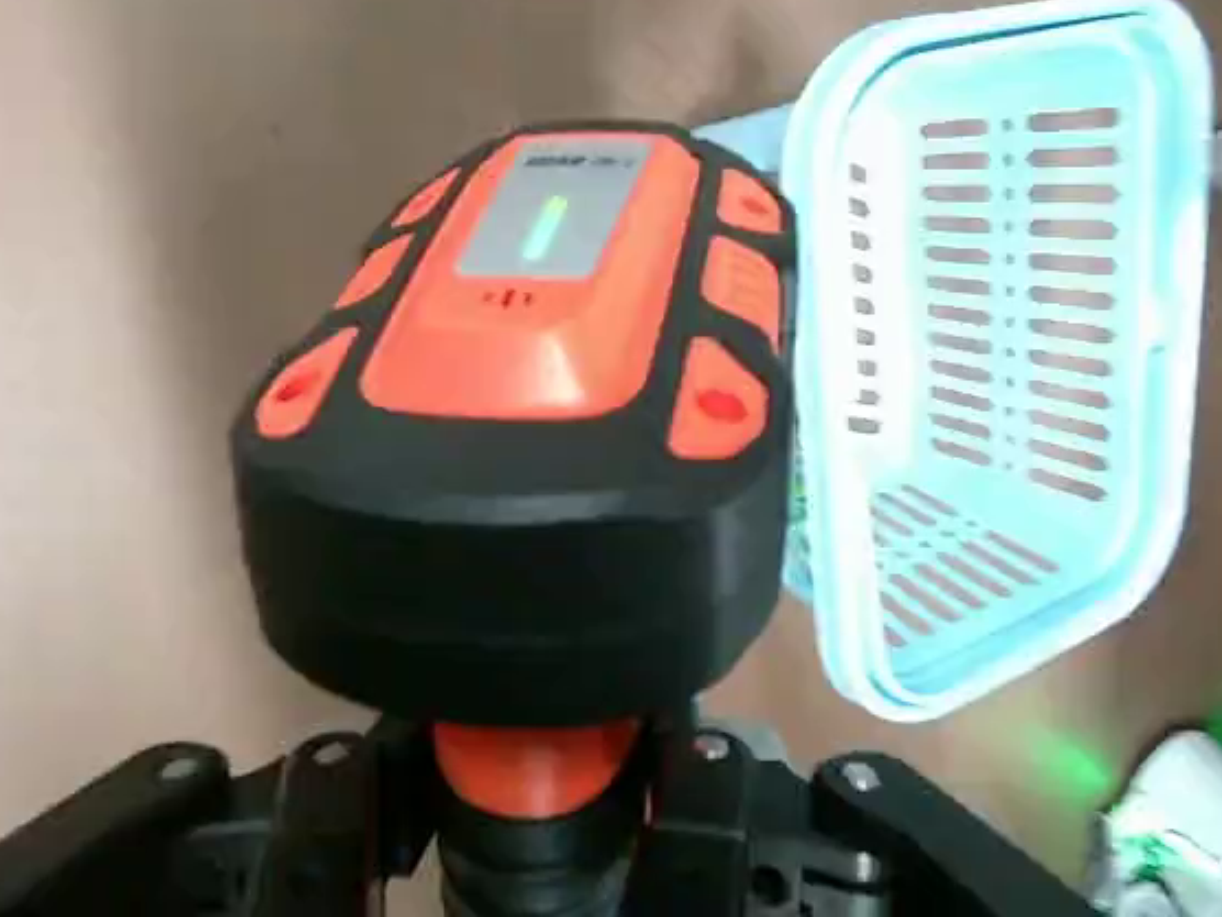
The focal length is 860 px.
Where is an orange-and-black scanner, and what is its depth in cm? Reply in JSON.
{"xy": [510, 467], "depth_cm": 8.0}
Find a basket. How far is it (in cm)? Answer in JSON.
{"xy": [994, 170], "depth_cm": 49.0}
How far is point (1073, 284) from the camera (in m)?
0.469
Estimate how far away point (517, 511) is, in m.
0.077
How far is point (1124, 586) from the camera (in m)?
0.457
